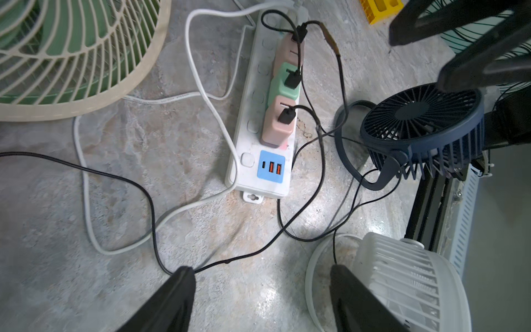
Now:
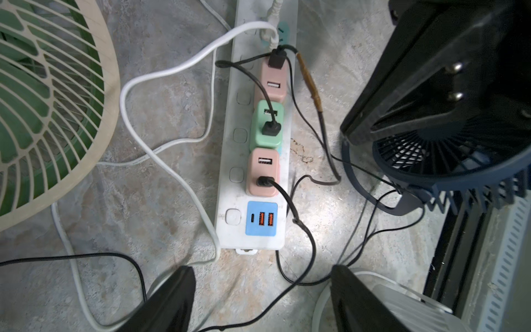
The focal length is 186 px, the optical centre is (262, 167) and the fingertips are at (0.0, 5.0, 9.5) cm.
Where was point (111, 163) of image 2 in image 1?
[139, 99]
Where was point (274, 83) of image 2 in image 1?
[294, 53]
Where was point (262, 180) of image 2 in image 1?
[287, 110]
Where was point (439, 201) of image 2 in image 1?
[412, 167]
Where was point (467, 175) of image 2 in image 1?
[435, 134]
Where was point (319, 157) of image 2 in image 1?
[316, 135]
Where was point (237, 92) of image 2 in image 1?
[259, 63]
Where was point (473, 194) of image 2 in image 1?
[437, 157]
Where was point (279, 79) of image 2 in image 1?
[299, 50]
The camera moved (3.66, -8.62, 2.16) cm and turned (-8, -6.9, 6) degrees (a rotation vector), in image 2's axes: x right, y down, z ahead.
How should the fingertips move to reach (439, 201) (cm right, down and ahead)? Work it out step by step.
In image 1: (412, 167)
Lens distortion: small
Without the rotation = (412, 167) rotated by (8, 6.9, -6) degrees = (454, 120)
Disparity in y = 120 - 201 = -81 px
Pixels from centre = 120 - 167 = -47 px
Depth = (focal length * move down - pixels from centre * move ahead) / disparity = (186 * (-8.62) - (-47) * 2.16) / (-81) = (-1603.32 - (-101.52)) / (-81) = -1501.8 / (-81) = 18.5 cm
Right of the camera ≈ 17.7 cm
Down from the camera ≈ 3.1 cm
From the fingertips = (right, down, depth) - fingertips = (17.7, 3.1, 18.5) - (0.0, 5.0, 9.5) = (17.7, -1.9, 9.0) cm
Is that point where the fingertips would close? no
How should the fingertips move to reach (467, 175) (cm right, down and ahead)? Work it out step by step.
In image 1: (435, 134)
Lens distortion: small
Without the rotation = (435, 134) rotated by (8, 6.9, -6) degrees = (485, 77)
Disparity in y = 77 - 175 = -98 px
Pixels from centre = 77 - 167 = -90 px
Depth = (focal length * move down - pixels from centre * move ahead) / disparity = (186 * (-8.62) - (-90) * 2.16) / (-98) = (-1603.32 - (-194.4)) / (-98) = -1408.92 / (-98) = 14.4 cm
Right of the camera ≈ 16.0 cm
Down from the camera ≈ 0.5 cm
From the fingertips = (right, down, depth) - fingertips = (16.0, 0.5, 14.4) - (0.0, 5.0, 9.5) = (16.0, -4.5, 4.9) cm
Is that point where the fingertips would close? no
